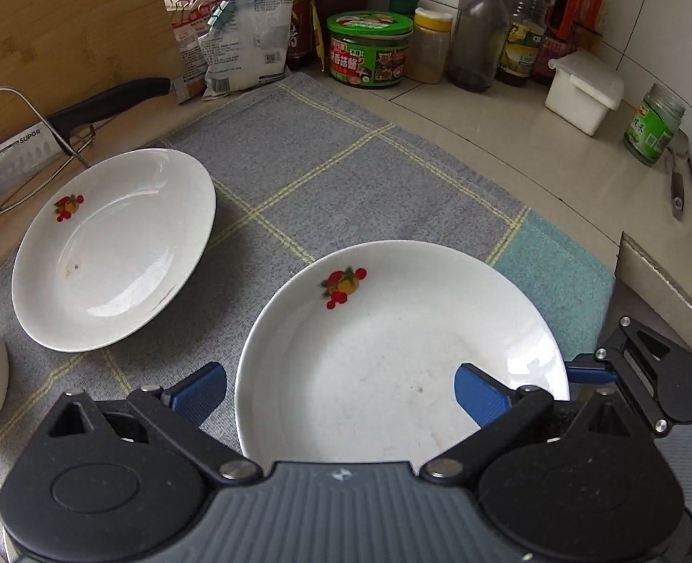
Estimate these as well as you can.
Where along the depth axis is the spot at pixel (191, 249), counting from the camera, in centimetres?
I'd say 21.0 centimetres.
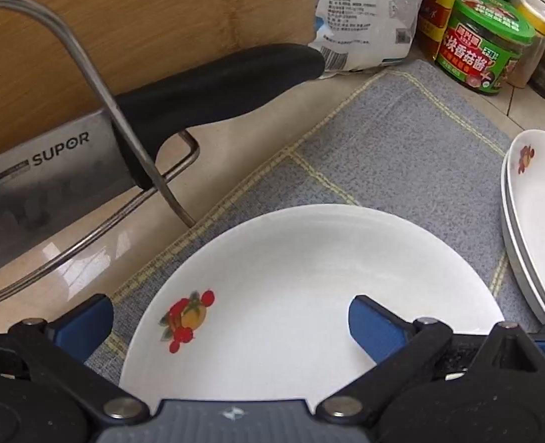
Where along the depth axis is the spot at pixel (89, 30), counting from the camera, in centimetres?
I'd say 10.6 centimetres.
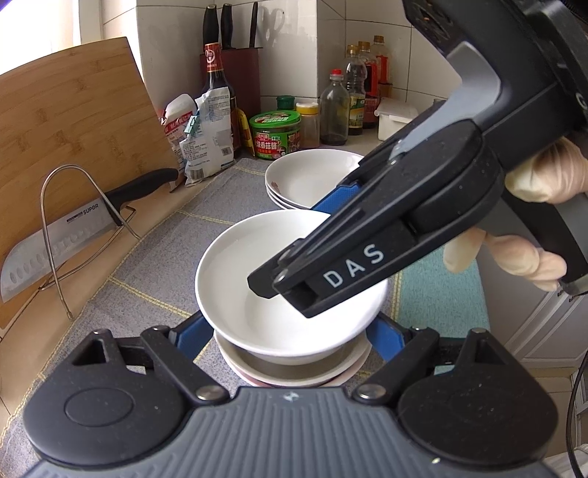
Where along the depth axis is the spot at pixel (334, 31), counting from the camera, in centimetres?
I'd say 56.2 centimetres.
